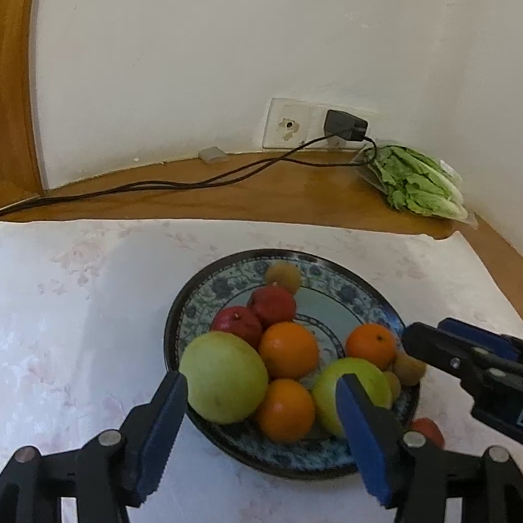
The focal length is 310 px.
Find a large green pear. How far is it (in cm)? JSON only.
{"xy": [223, 378], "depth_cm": 13.7}
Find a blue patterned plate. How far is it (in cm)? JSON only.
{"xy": [337, 463], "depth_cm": 14.8}
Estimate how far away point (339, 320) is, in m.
0.23
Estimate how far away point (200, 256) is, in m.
0.26
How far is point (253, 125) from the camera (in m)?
0.41
